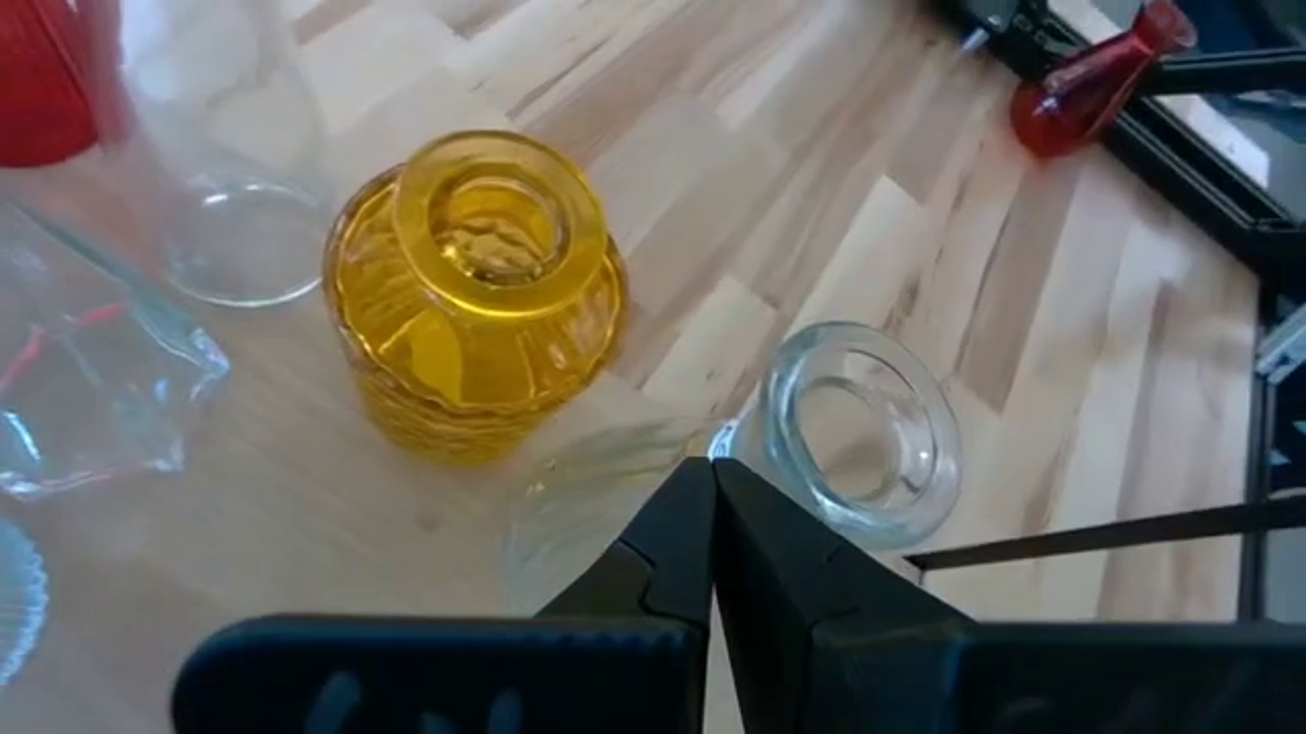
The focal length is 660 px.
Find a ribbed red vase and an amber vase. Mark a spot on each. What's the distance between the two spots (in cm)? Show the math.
Ribbed red vase: at (47, 121), depth: about 19.5 cm
Amber vase: at (474, 282), depth: about 13.4 cm
Gap in the image plane: about 15.5 cm
Depth gap = 19.5 - 13.4 = 6.1 cm
Total distance = sqrt(gap in the image plane^2 + depth gap^2) = sqrt(15.5^2 + 6.1^2) = 16.7 cm
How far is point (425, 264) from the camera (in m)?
0.132
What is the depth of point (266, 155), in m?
0.278
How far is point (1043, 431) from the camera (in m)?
0.383
